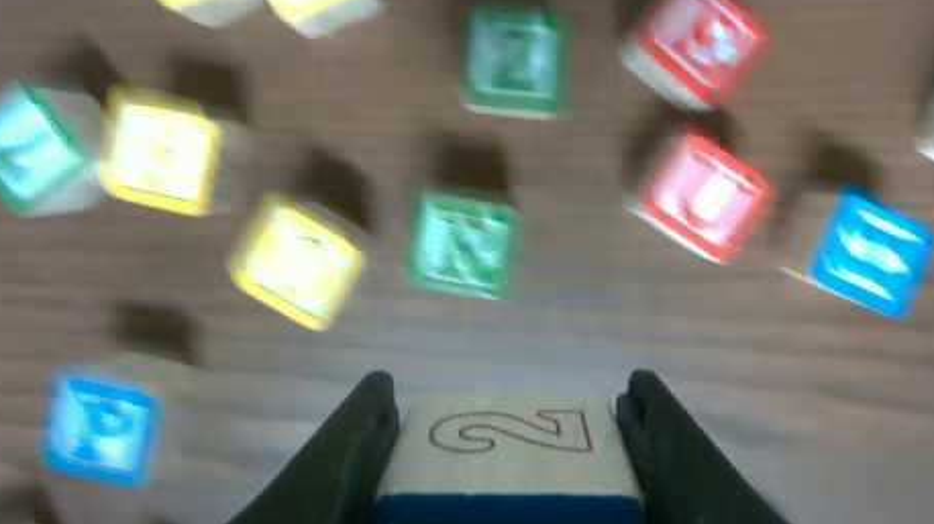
Would a leftward swipe starting at the blue block seen at x=879, y=247, as seen by the camera, head toward the yellow block seen at x=294, y=259?
Answer: yes
From the camera's view, which side of the blue block seen at x=879, y=247 should I push, left or right, to slide it toward the yellow block seen at x=294, y=259?
Answer: right
